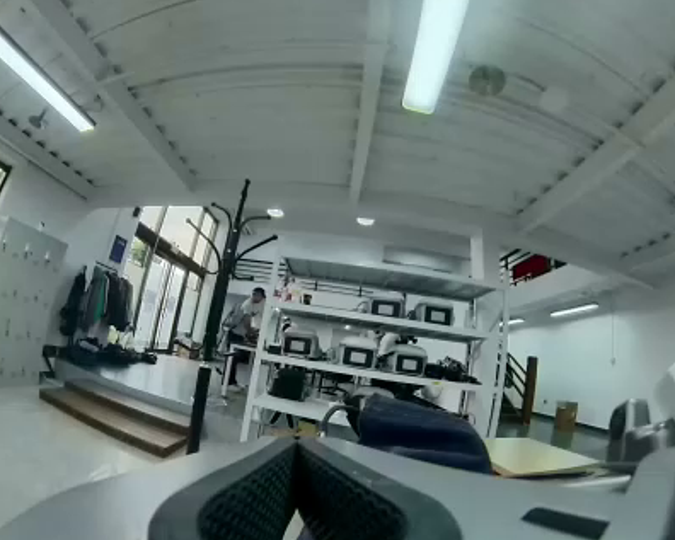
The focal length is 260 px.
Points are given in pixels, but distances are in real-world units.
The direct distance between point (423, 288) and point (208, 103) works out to 7.9 ft.
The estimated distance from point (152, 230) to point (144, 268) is 2.7 ft.
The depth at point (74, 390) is 5.6 ft.
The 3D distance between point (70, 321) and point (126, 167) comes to 7.6 ft.
